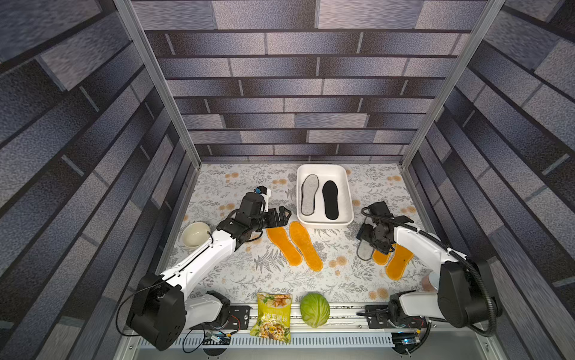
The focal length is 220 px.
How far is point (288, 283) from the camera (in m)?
0.831
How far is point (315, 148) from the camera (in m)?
1.208
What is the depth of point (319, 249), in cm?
91.9
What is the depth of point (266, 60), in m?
0.864
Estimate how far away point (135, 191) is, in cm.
77.4
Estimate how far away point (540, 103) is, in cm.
58.2
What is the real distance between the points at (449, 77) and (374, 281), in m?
0.867
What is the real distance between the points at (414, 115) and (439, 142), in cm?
17.3
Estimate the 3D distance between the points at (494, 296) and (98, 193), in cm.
99.5
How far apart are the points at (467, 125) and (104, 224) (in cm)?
129.3
